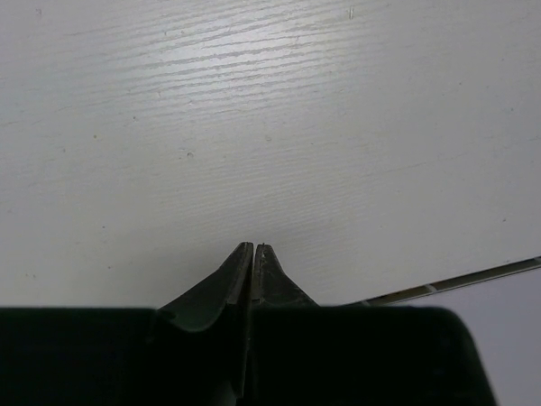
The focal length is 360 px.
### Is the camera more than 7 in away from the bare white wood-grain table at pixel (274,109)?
yes

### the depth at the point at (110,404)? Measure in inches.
Close to 1.1 in.

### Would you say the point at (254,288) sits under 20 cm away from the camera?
yes

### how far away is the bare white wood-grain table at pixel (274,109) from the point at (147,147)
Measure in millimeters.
It comes to 89 mm.

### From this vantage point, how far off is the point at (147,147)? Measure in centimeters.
About 23.6 cm from the camera.

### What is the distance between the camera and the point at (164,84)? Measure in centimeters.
Depth: 23.2 cm.

